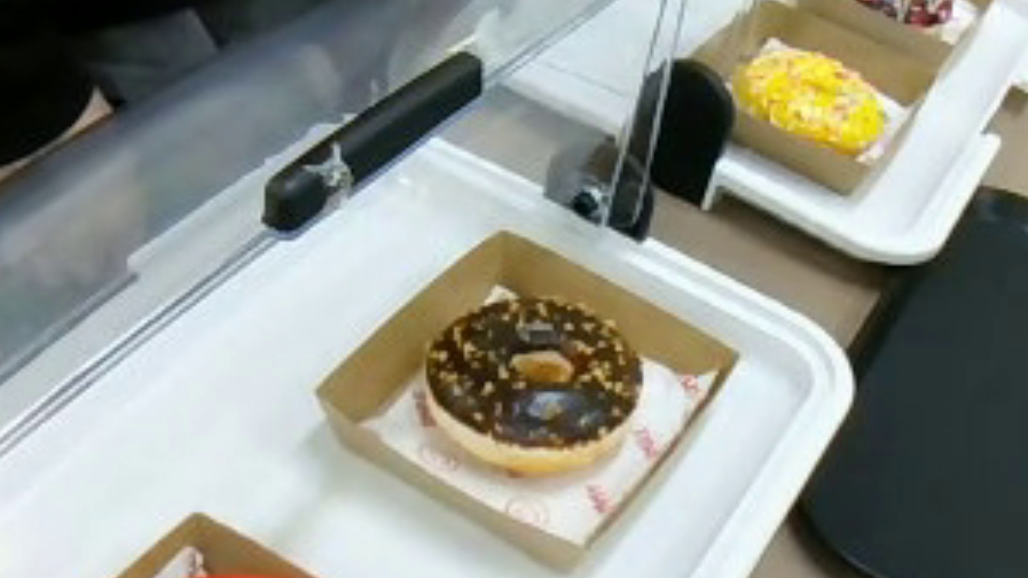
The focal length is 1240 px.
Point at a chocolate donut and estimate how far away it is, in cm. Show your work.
Pixel: (534, 383)
Edges: (424, 387), (641, 387)
Size in pixels = 641 - 424 = 217 px
Real size: about 9.3 cm
Distance = focal length * real size / size in pixels = 1240 * 9.3 / 217 = 53.1 cm
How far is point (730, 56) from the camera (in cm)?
78.1
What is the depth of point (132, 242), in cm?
30.4
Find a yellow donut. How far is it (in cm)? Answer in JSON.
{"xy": [799, 91], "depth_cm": 72.3}
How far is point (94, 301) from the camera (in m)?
0.292
